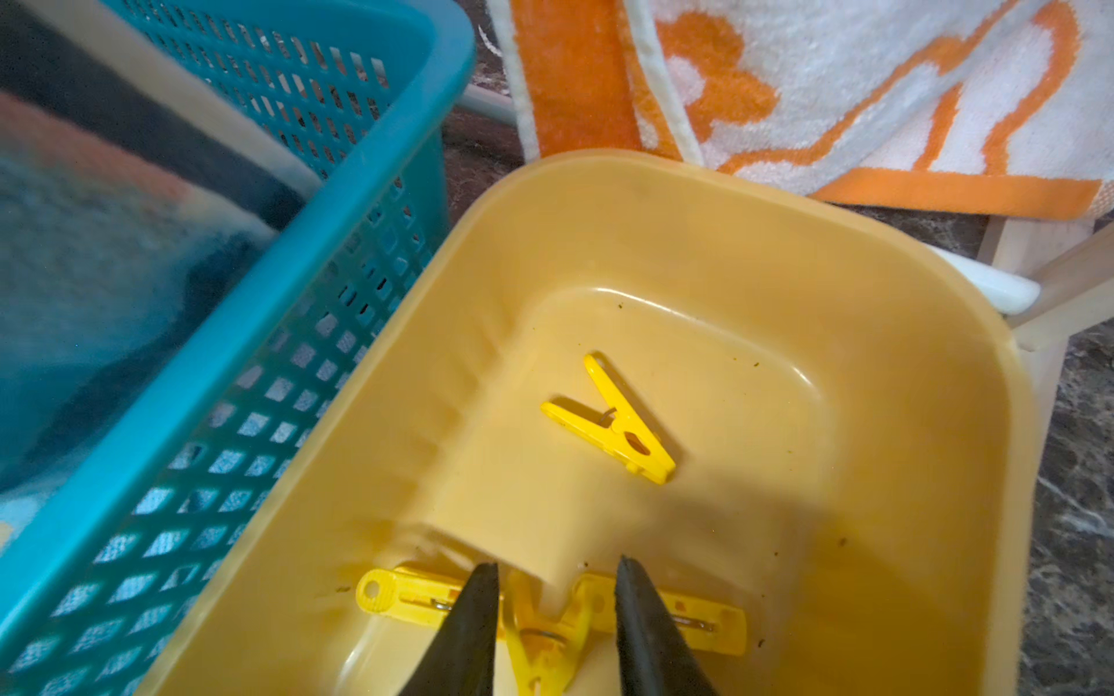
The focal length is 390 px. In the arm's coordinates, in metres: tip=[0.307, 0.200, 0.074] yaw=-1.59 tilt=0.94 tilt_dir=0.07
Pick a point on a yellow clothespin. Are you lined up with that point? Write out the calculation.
Yellow clothespin: at (628, 441)
Spot straight below the gripper: (570, 577)
Offset right in the image ≈ 0.024 m
Offset up in the image ≈ 0.046 m
Image right, in the arm's axes = (cos(yaw), sin(yaw)) = (cos(-1.59), sin(-1.59)) = (-0.019, -1.000)
Image up, in the arm's axes = (-sin(yaw), cos(yaw)) = (1.000, -0.019)
Move = offset right × image right + offset up × image up = 0.024 × (-0.019, -1.000) + 0.046 × (1.000, -0.019) = (0.046, -0.025) m
Target = tip + move = (0.307, 0.200) + (0.046, -0.025) = (0.353, 0.175) m
Distance to move = √(0.046² + (-0.025)²) = 0.052 m
Lined up (within 0.02 m)? 0.052 ≥ 0.02, so no
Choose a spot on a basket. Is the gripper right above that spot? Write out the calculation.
Basket: at (168, 496)
Spot straight below the gripper: (570, 577)
Offset right in the image ≈ -0.089 m
Offset up in the image ≈ 0.015 m
Image right, in the arm's axes = (cos(yaw), sin(yaw)) = (cos(-1.59), sin(-1.59)) = (-0.019, -1.000)
Image up, in the arm's axes = (-sin(yaw), cos(yaw)) = (1.000, -0.019)
Move = offset right × image right + offset up × image up = -0.089 × (-0.019, -1.000) + 0.015 × (1.000, -0.019) = (0.017, 0.089) m
Target = tip + move = (0.307, 0.200) + (0.017, 0.089) = (0.324, 0.289) m
Distance to move = √(0.017² + 0.089²) = 0.091 m
Lined up (within 0.02 m)? 0.091 ≥ 0.02, so no
